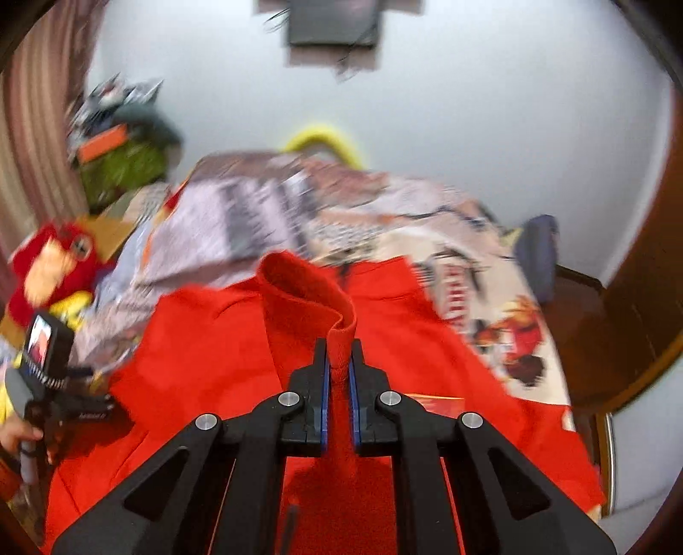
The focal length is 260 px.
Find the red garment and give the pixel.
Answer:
(316, 295)

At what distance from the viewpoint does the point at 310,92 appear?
38.46 inches

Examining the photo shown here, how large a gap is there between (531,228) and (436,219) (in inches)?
39.92

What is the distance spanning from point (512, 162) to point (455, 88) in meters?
0.454

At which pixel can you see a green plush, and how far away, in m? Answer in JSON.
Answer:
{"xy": [124, 162], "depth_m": 0.944}

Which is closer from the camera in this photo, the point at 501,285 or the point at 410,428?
the point at 410,428

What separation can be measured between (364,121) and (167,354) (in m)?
1.175

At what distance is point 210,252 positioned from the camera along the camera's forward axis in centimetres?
39.9

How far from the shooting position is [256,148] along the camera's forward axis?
3.993 ft

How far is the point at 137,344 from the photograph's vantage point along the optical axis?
331 mm

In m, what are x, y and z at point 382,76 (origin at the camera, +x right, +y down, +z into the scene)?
(0.217, -0.891, 0.868)

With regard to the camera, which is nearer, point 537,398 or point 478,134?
point 537,398

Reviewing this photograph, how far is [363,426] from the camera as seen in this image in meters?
0.067

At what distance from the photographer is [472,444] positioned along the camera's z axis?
0.174 ft

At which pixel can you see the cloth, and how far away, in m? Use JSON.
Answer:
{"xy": [205, 363], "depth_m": 0.276}

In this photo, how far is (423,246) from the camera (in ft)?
1.313

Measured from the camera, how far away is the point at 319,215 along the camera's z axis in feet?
1.614

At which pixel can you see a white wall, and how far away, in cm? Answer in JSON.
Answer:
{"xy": [470, 107], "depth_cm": 86.4}

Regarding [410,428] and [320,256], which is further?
[320,256]

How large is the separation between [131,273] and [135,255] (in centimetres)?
3.5

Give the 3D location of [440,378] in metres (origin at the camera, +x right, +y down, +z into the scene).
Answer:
(0.112, 0.100, 0.244)
